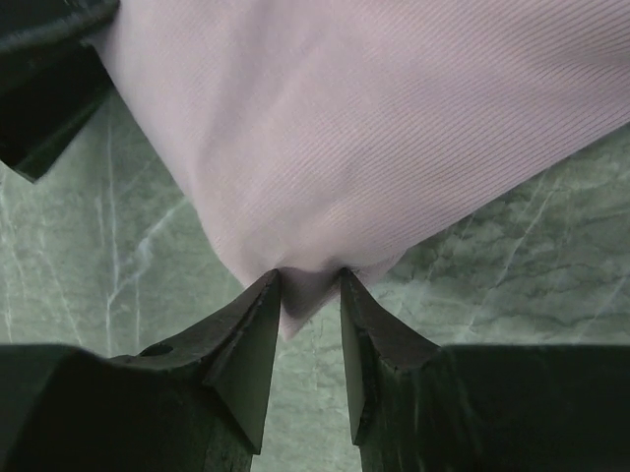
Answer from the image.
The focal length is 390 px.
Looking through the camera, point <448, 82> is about 0.11 metres away.
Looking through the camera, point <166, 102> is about 0.15 metres away.
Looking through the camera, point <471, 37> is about 0.10 metres away.
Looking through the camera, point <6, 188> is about 0.29 metres away.
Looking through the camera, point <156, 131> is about 0.17 metres away.
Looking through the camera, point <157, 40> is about 0.15 metres away.
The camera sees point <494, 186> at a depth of 0.12 metres.
